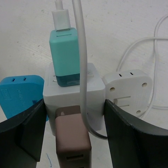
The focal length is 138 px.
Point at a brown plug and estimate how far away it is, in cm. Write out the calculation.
Pixel: (70, 136)
Endpoints: (55, 137), (89, 136)
Apparent span = √((89 - 55)² + (137 - 136)²) = 34 px
Actual span ≈ 2.7 cm
Distance from the camera = focal length · actual span / apparent span = 138 · 2.7 / 34 = 11.0 cm
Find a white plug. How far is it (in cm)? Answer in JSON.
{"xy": [129, 89], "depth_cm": 14.0}
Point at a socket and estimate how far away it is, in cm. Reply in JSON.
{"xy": [95, 87], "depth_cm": 12.4}
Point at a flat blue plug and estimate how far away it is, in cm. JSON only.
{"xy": [18, 96], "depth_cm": 15.3}
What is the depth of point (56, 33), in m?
0.112
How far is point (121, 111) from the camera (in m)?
0.105
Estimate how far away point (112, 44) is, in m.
0.242
